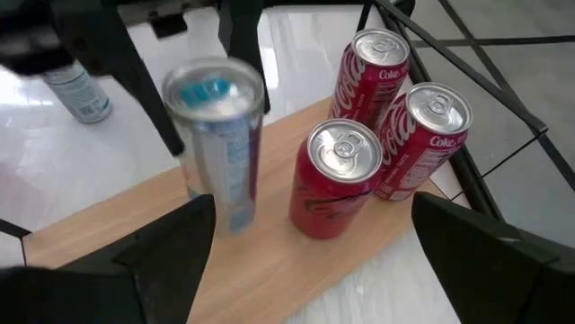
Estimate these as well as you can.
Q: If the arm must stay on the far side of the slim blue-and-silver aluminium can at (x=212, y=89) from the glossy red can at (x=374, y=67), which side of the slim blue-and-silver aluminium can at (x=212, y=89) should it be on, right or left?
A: left
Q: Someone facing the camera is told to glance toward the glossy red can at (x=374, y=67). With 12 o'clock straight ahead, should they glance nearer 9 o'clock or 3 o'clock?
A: 9 o'clock
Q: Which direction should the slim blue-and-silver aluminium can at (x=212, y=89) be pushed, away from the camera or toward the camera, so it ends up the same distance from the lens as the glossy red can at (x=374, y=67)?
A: away from the camera
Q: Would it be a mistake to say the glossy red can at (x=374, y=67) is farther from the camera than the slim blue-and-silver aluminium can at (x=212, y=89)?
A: no
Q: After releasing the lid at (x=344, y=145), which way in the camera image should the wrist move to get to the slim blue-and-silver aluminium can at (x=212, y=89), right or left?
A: left
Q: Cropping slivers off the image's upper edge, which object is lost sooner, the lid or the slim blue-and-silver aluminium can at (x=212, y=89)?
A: the slim blue-and-silver aluminium can
